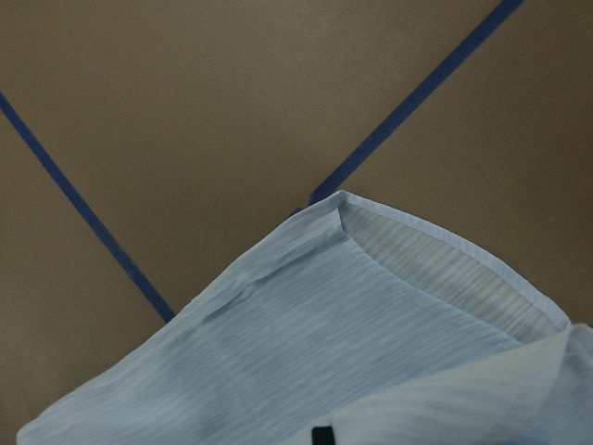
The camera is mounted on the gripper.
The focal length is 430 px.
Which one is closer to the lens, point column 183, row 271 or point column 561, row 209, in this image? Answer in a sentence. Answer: Of the two, point column 183, row 271 and point column 561, row 209, the one nearest the camera is point column 561, row 209.
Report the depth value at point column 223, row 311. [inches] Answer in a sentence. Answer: The picture puts point column 223, row 311 at a depth of 11.5 inches.
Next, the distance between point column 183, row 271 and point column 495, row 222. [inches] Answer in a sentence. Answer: The 3D distance between point column 183, row 271 and point column 495, row 222 comes to 8.4 inches.
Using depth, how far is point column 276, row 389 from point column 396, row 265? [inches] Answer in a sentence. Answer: The vector from point column 276, row 389 to point column 396, row 265 has a length of 4.5 inches.
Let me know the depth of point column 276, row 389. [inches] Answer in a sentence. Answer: The estimated depth of point column 276, row 389 from the camera is 11.1 inches.
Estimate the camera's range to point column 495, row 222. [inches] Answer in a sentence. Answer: Seen from the camera, point column 495, row 222 lies at a depth of 10.3 inches.
